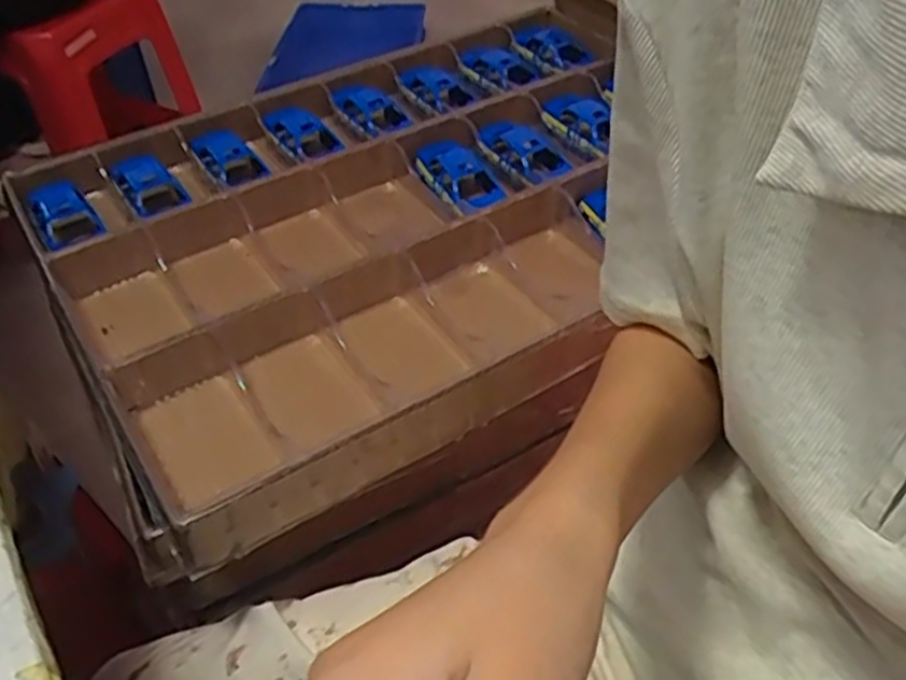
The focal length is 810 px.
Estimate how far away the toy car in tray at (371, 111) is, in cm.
87.2
